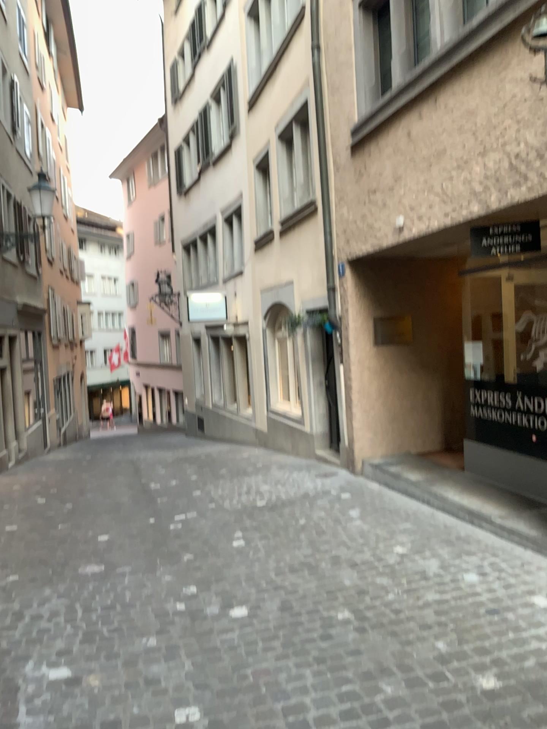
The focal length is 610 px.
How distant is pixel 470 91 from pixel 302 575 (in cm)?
366

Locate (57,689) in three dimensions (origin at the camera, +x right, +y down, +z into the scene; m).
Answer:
(-1.01, 1.52, 2.85)

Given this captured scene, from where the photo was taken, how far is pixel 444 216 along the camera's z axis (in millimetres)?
4895

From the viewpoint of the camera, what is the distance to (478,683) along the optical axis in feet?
8.84

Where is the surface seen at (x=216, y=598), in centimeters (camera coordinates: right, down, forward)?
(-37, 149, 387)

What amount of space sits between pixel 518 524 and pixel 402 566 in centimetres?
120

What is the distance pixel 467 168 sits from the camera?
15.0 feet

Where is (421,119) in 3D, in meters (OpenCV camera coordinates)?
(1.20, -1.98, 5.00)

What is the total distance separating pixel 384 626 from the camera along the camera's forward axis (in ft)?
10.8

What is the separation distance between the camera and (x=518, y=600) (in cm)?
348

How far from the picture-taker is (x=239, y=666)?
9.90 feet

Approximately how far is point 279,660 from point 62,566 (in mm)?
2189

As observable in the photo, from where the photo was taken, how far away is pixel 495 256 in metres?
4.88

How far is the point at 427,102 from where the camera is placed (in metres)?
4.93

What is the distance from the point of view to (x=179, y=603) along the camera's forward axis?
381cm
